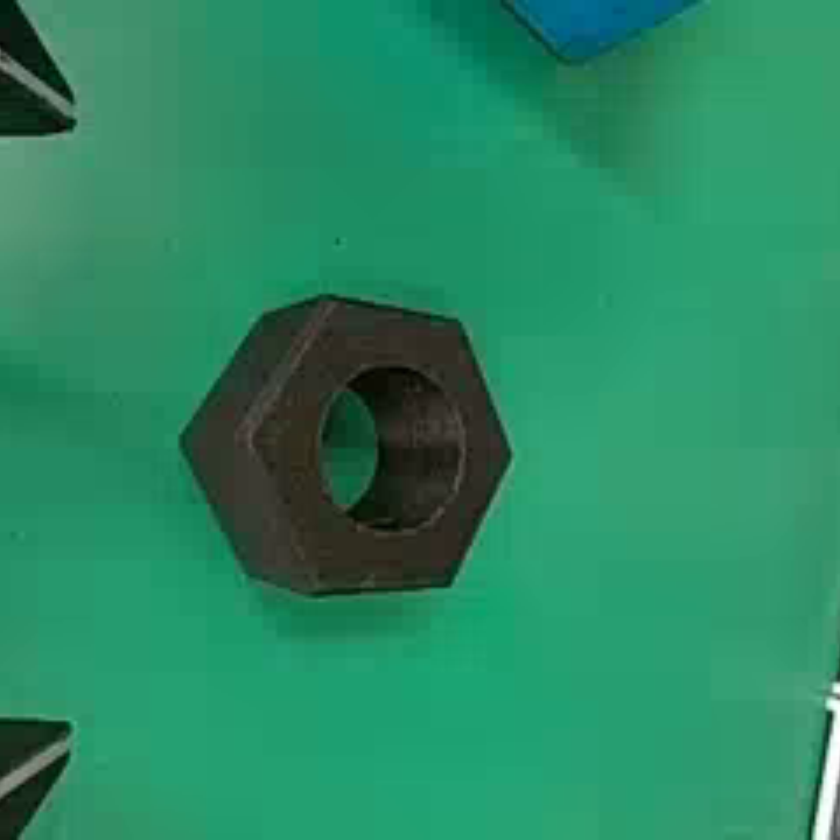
* **the nut @ (288, 474) width, estimated:** 10.1 cm.
* **the nut @ (288, 474) depth:** 20.2 cm.
